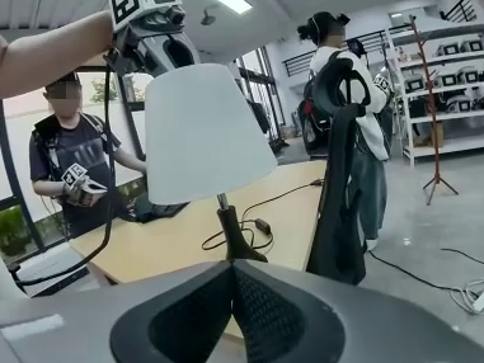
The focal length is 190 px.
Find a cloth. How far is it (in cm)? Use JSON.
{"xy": [370, 127], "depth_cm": 84.2}
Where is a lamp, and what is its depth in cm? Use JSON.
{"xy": [206, 145], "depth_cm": 22.1}
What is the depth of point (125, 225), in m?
0.78
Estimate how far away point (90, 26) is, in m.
0.21
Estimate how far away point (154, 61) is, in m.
0.23
